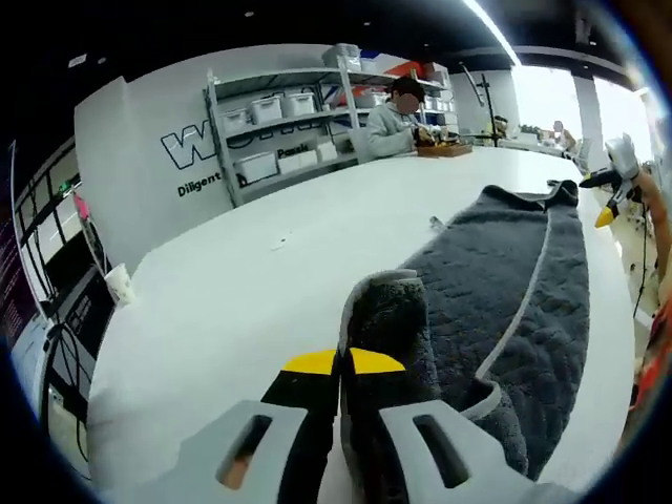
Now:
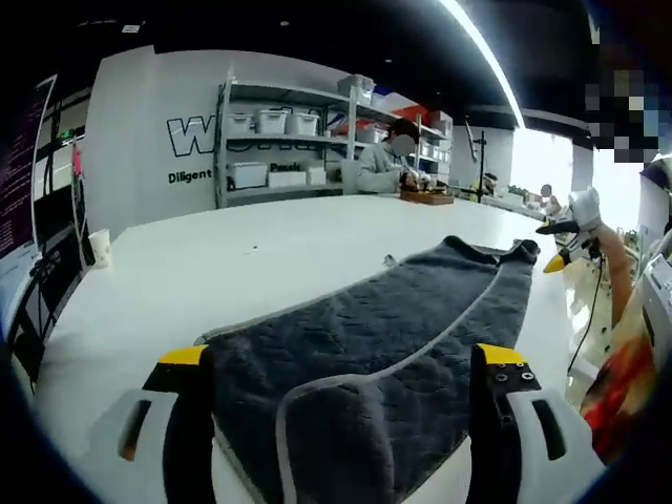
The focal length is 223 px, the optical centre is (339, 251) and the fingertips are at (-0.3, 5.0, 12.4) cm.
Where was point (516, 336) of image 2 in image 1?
[588, 292]
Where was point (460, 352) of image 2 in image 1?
[547, 323]
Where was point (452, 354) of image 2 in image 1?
[540, 328]
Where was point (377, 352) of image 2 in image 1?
[462, 345]
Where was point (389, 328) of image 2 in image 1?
[465, 308]
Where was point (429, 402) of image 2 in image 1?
[534, 394]
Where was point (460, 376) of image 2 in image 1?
[554, 353]
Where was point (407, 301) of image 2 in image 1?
[471, 271]
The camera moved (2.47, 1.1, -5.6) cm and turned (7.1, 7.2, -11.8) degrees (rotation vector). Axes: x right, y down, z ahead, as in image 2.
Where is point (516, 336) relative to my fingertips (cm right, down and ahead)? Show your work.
Same point in image 1: (588, 292)
Lens distortion: too large to triangulate
Estimated depth ~ 20.9 cm
Right of the camera ~ 23.4 cm
Down from the camera ~ 11.3 cm
From the fingertips = (right, down, depth) - fingertips = (23.4, 11.3, 20.9) - (-0.3, 5.0, 12.4) = (23.7, 6.3, 8.5) cm
Would closing now pinch that exact spot? no
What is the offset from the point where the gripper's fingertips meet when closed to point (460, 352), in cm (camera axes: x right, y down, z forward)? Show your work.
Same point in image 1: (547, 323)
Lens distortion: too large to triangulate
Estimated depth ~ 19.9 cm
Right of the camera ~ 13.2 cm
Down from the camera ~ 11.0 cm
From the fingertips = (right, down, depth) - fingertips = (13.2, 11.0, 19.9) - (-0.3, 5.0, 12.4) = (13.5, 6.0, 7.5) cm
Would closing now pinch that exact spot? no
